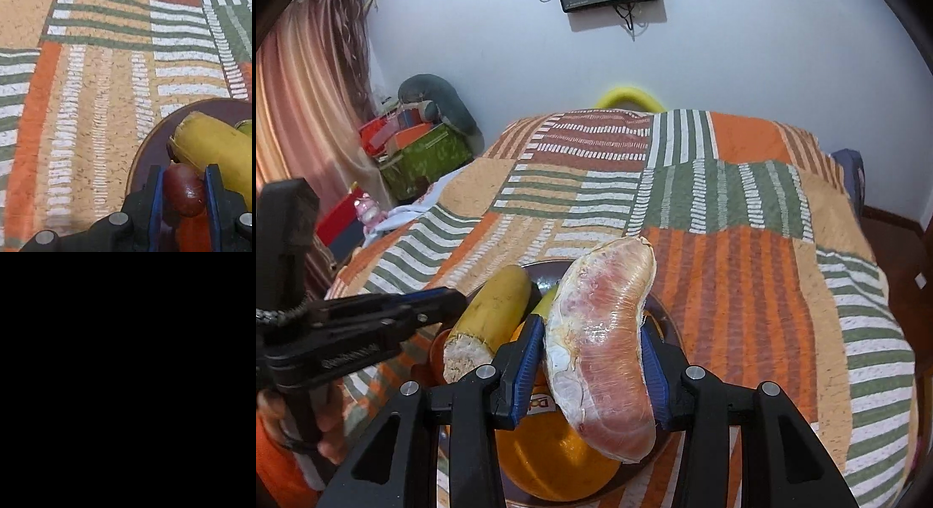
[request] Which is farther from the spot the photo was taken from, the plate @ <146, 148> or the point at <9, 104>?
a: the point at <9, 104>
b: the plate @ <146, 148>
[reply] a
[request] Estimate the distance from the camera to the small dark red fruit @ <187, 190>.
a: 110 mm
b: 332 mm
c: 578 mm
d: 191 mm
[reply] a
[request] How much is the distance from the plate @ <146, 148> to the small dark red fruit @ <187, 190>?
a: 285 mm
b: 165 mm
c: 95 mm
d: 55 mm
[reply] d
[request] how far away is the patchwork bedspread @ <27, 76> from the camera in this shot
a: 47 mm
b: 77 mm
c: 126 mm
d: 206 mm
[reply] d
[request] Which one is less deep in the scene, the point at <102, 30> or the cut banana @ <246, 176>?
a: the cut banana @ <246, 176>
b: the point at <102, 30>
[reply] a
